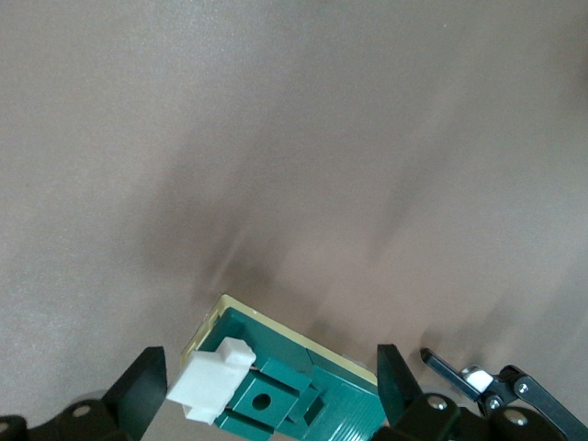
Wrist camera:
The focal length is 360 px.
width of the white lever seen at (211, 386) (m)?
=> 0.025 m
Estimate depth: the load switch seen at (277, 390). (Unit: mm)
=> 162 mm
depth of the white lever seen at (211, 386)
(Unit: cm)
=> 15.0 cm
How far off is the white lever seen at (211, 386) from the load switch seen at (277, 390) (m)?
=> 0.030 m
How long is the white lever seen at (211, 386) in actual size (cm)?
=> 3.8 cm
